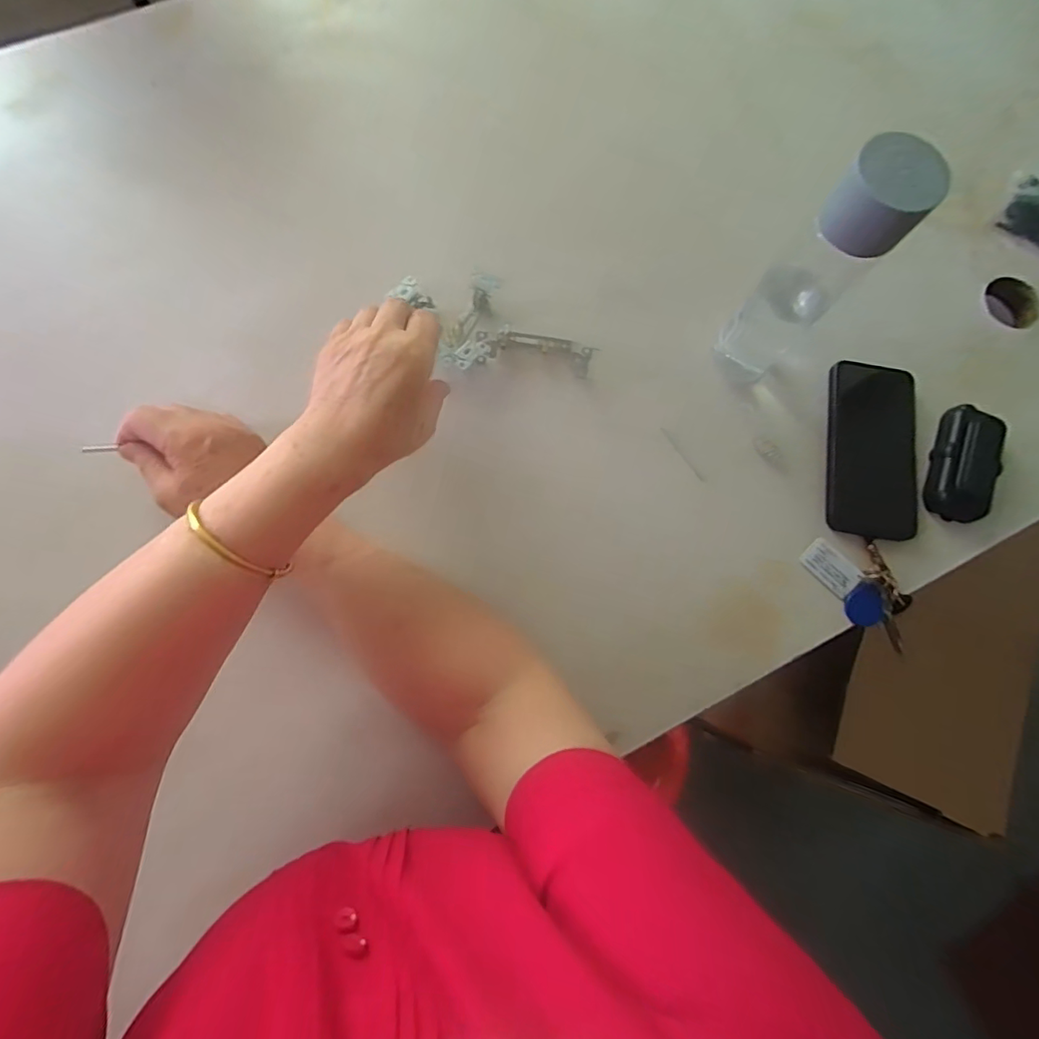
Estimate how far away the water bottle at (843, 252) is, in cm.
36.4
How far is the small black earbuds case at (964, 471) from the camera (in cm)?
44.0
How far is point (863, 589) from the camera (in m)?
0.410
